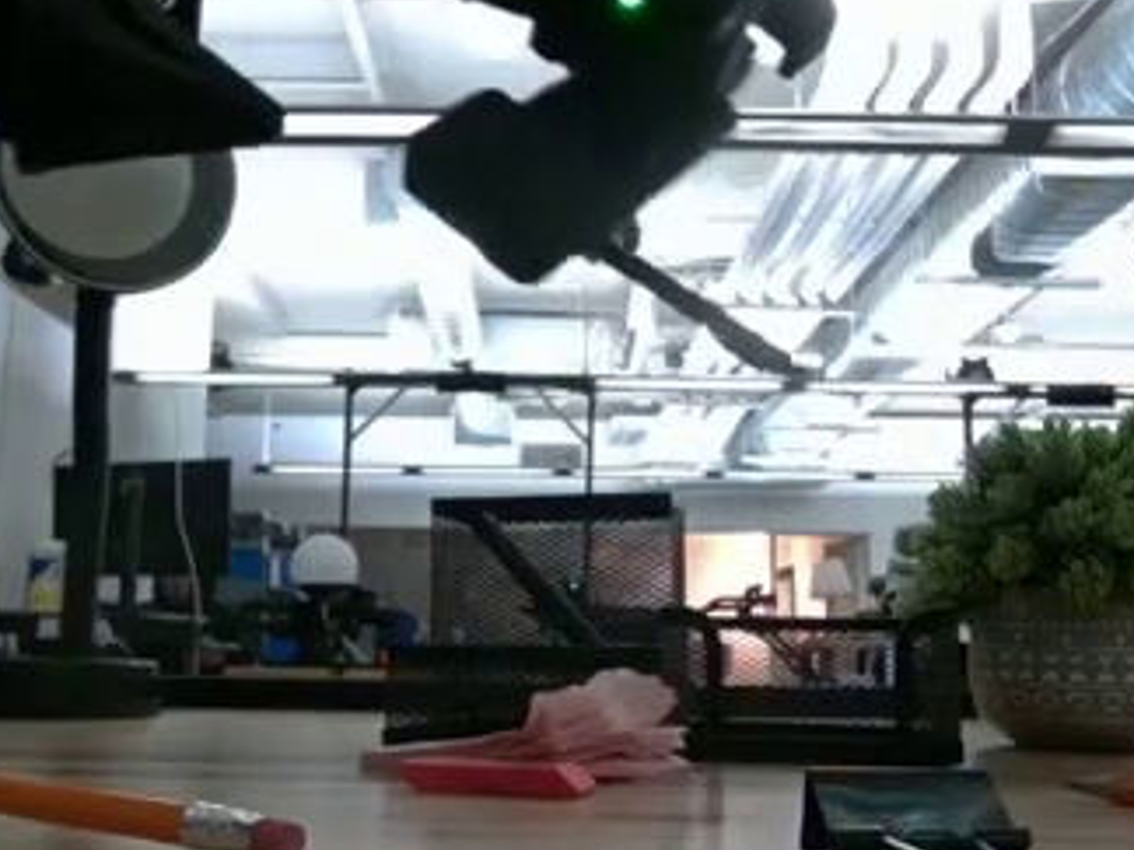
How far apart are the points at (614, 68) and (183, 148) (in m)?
0.142
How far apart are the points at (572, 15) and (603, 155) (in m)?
0.045
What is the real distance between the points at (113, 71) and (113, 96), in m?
0.008
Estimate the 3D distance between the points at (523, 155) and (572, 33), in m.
0.054
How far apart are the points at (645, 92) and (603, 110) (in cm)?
1.7
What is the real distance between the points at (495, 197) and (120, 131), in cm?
12.1
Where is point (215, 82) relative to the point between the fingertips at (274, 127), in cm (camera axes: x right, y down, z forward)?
-1.7, -1.2, -0.7
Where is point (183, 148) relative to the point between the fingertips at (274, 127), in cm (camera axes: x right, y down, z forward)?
-2.9, 0.7, 0.0
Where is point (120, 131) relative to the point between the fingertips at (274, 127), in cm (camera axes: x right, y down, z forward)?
-4.8, 0.3, -0.4
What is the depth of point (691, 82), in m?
0.373
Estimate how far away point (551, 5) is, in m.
0.374
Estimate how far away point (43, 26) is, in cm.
33.7
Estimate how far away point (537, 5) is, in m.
0.380
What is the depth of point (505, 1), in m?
0.394
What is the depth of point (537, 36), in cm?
38.7
